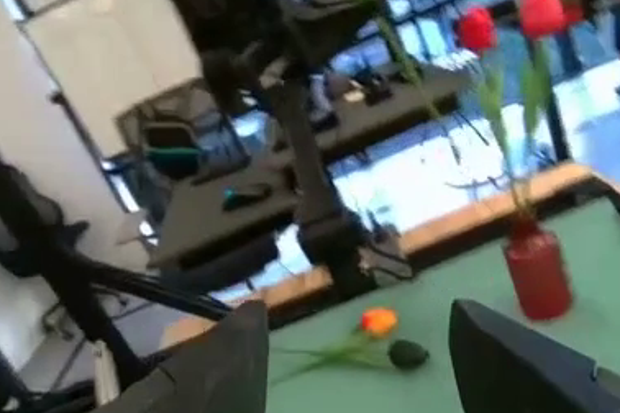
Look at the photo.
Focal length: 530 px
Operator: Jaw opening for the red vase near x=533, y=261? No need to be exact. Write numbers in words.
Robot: fifty-five millimetres
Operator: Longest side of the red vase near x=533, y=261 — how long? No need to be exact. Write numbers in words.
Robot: one hundred fourteen millimetres
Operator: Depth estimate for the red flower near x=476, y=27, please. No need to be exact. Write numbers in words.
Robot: five hundred thirty-one millimetres
